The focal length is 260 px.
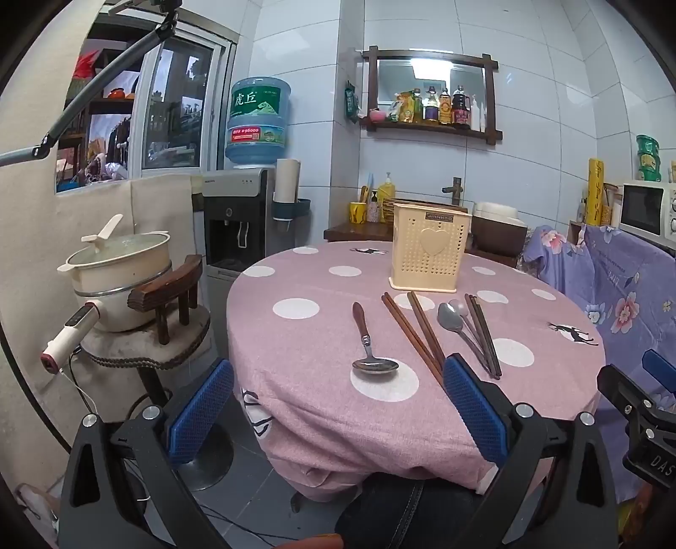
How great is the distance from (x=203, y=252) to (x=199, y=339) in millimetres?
661

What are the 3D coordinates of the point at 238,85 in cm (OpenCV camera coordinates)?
(-40.0, -79.6, 75.7)

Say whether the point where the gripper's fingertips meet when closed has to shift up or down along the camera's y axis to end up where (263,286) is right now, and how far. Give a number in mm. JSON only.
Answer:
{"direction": "up", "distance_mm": 29}

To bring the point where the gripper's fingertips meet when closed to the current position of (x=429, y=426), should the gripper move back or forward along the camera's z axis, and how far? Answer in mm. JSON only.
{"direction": "forward", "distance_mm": 54}

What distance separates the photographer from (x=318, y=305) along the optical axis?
0.400m

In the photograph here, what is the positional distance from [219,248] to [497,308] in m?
1.049

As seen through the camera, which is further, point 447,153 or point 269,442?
point 447,153

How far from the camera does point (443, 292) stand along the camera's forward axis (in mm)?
466

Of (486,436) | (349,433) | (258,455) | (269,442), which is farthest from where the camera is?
(258,455)

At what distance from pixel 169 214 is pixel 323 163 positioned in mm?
666

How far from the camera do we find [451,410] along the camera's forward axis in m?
0.200

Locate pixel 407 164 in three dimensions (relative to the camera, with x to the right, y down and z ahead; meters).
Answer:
(0.369, -0.635, 1.255)

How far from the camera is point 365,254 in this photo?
2.306ft

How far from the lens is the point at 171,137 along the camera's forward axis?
80.9 centimetres

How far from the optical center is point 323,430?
0.198m

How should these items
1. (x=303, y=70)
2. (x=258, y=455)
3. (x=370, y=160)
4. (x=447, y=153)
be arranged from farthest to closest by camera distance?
(x=370, y=160), (x=447, y=153), (x=303, y=70), (x=258, y=455)

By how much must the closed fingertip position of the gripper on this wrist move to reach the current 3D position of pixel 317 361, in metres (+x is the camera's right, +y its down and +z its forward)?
(-0.022, 0.049, 0.138)

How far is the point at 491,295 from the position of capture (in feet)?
1.522

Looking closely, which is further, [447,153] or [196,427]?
[447,153]

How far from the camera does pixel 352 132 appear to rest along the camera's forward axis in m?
1.153

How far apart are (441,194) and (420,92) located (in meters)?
0.582

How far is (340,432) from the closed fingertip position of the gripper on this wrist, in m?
0.104

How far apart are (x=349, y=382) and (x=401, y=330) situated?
4.92 inches

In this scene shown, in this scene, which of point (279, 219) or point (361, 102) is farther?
point (361, 102)

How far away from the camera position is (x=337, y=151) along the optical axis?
3.410ft

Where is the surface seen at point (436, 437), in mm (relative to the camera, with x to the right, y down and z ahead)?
(80, 125, 173)

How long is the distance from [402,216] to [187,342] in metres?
0.491
